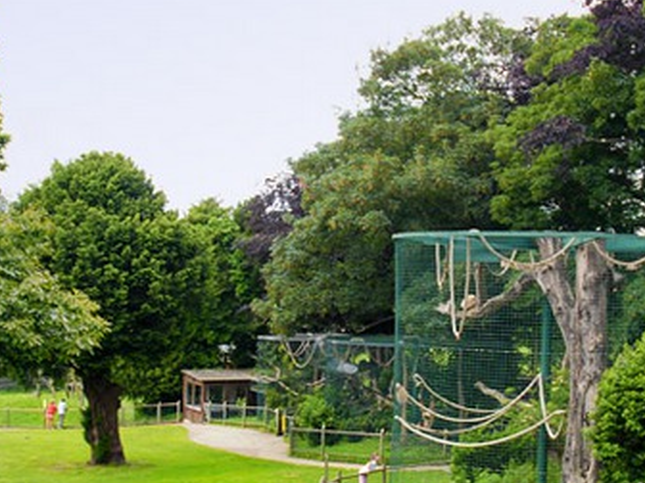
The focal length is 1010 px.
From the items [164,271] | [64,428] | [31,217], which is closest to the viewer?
[31,217]

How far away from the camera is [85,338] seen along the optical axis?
17.9 meters

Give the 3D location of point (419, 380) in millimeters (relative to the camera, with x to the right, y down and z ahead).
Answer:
(1976, 2834, 20449)

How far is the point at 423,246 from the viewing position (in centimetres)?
2078

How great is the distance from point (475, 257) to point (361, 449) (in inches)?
576

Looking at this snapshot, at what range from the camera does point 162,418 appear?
49475 mm

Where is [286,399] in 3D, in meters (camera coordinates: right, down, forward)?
(-1.40, 6.29, 40.08)

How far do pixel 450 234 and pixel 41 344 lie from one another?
750cm

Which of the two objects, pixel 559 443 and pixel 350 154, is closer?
pixel 559 443

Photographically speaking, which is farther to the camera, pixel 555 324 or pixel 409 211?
pixel 409 211

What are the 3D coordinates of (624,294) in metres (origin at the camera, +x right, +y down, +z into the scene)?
(5.83, 1.02, 19.25)

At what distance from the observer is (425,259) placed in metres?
20.8

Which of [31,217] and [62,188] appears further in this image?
[62,188]

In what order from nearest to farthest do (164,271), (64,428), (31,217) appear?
(31,217) < (164,271) < (64,428)

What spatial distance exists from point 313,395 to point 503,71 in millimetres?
14008

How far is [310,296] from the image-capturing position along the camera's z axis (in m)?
35.8

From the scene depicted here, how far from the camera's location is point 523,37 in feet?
124

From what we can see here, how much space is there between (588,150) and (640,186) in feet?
6.14

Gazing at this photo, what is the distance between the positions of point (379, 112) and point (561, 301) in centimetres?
2037

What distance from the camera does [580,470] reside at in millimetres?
18306

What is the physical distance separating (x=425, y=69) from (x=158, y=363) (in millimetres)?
14508

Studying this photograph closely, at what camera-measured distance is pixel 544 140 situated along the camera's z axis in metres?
27.8

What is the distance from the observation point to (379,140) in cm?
3622
